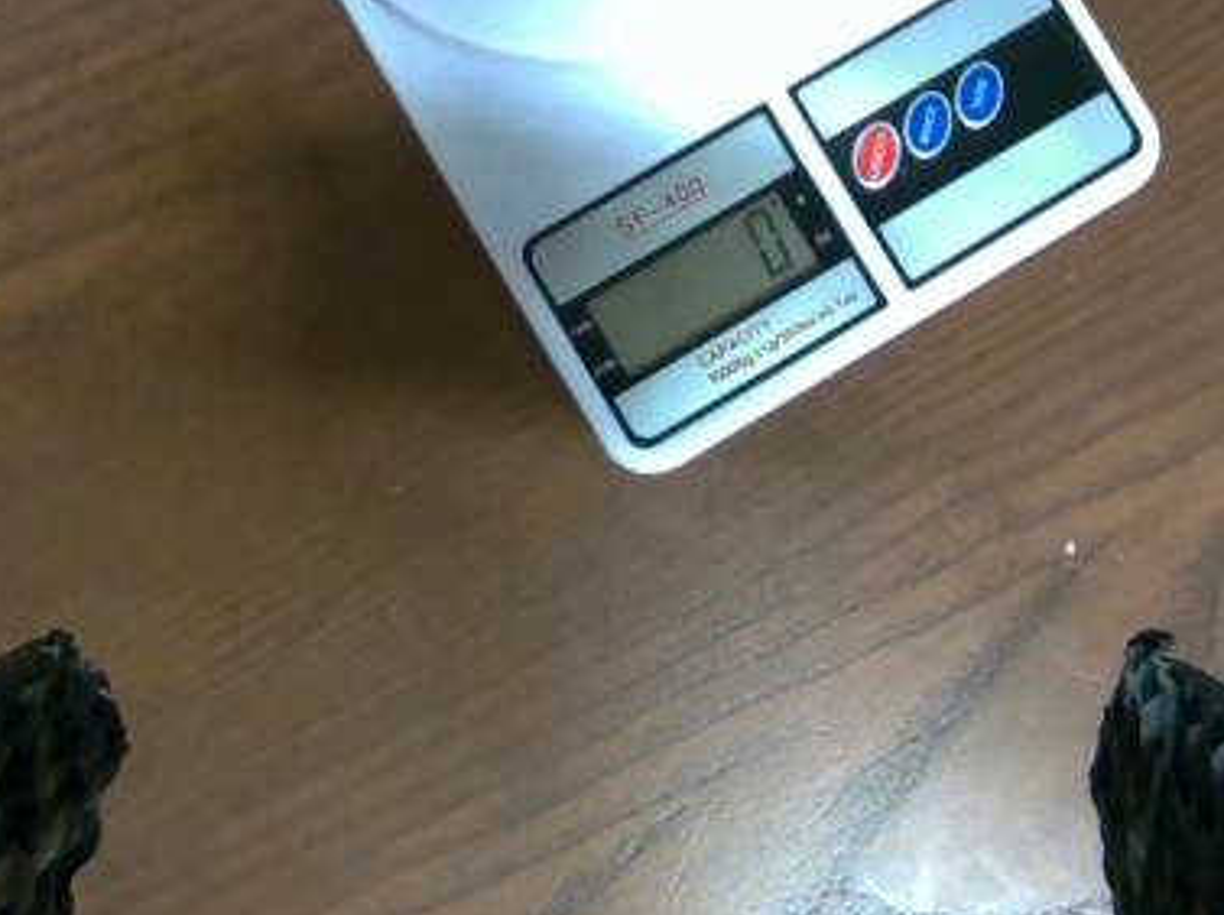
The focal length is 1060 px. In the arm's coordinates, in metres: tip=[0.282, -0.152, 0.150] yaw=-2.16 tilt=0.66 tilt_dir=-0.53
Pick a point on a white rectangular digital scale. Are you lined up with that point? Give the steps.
White rectangular digital scale: at (774, 115)
Spot straight below the gripper: (634, 623)
Error right in the image ≈ 0.032 m
Error up in the image ≈ 0.116 m
Image right, in the arm's axes = (cos(yaw), sin(yaw)) = (cos(-2.16), sin(-2.16)) = (-0.556, -0.831)
Image up, in the arm's axes = (-sin(yaw), cos(yaw)) = (0.831, -0.556)
Move = error right * image right + error up * image up = 0.032 * (-0.556, -0.831) + 0.116 * (0.831, -0.556) = (0.079, -0.091) m
Target = tip + move = (0.282, -0.152) + (0.079, -0.091) = (0.361, -0.243) m
Distance to move = sqrt(0.079^2 + (-0.091)^2) = 0.121 m
Lined up (within 0.02 m)? 0.121 >= 0.02, so no
